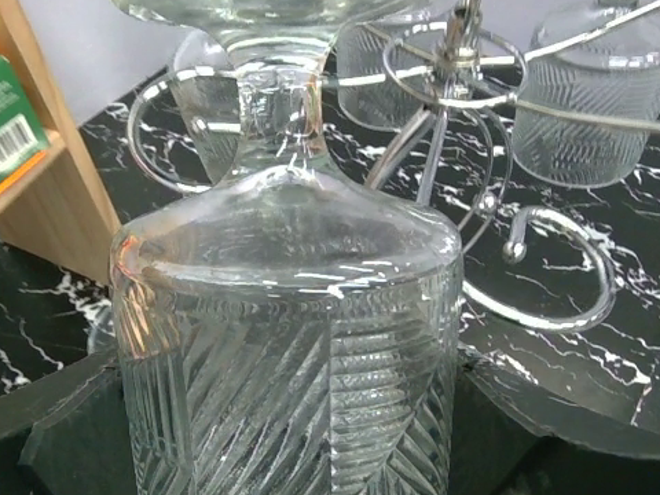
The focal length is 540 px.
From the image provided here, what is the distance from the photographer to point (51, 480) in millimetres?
75

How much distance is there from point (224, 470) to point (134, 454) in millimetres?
32

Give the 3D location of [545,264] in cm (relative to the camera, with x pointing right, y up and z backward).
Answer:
(21.7, -1.8, -55.5)

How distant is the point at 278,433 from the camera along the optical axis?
82 millimetres

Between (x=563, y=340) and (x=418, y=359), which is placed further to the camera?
(x=563, y=340)

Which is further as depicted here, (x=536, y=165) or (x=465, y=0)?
(x=536, y=165)

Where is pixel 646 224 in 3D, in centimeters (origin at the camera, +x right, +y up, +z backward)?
(33.7, 2.4, -58.9)

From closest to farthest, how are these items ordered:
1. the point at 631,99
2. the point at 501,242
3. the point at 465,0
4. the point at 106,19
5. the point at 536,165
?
the point at 465,0 → the point at 631,99 → the point at 536,165 → the point at 501,242 → the point at 106,19

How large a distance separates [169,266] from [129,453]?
0.050m

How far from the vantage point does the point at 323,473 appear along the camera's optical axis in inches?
3.34

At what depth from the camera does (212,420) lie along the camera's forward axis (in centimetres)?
8.2

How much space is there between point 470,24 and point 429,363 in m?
0.159

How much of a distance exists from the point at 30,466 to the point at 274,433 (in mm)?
35

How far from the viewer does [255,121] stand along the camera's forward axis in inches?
3.67

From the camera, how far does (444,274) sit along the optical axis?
0.090 meters

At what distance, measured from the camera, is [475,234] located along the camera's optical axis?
571mm

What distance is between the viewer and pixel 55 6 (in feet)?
1.959

